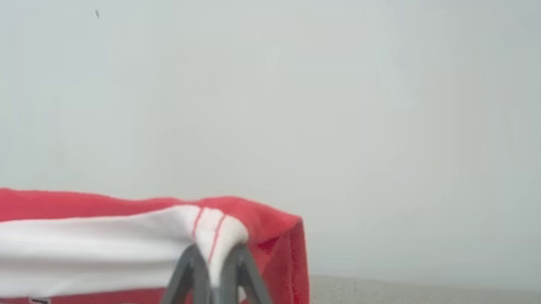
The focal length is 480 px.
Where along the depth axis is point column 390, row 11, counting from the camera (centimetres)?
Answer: 47.9 centimetres
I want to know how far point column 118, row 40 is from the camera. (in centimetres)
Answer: 53.5 centimetres
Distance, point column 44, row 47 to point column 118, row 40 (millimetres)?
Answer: 96 millimetres
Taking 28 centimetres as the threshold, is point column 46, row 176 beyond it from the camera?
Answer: yep
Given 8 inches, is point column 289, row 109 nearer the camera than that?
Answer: nope
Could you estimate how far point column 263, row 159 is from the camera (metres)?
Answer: 0.543 metres
